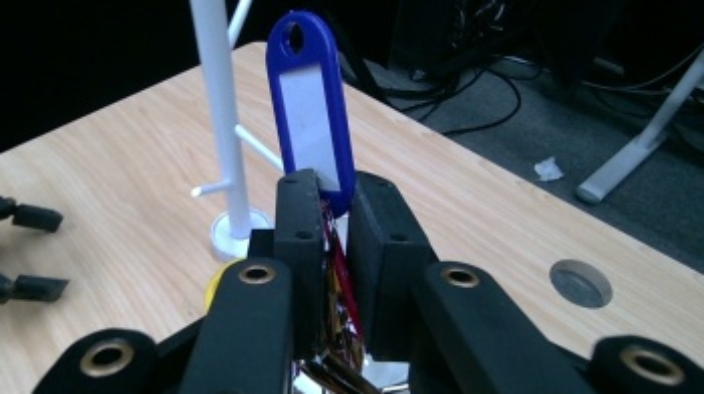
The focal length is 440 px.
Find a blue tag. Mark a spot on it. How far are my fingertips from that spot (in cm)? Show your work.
Where the fingertips would meet: pixel (331, 218), depth ≈ 11.2 cm
Blue tag: pixel (310, 115), depth ≈ 11.6 cm
Ahead = object depth − fingertip depth = 11.6 − 11.2 = 0.4 cm
Right of the fingertips ≈ -0.5 cm
Down from the fingertips ≈ -2.7 cm
Straight-line distance = √(ahead² + right² + down²) = √(0.4² + (-0.5)² + (-2.7)²) = 2.8 cm
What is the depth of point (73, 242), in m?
0.425
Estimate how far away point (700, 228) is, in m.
1.238
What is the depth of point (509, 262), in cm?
39.7
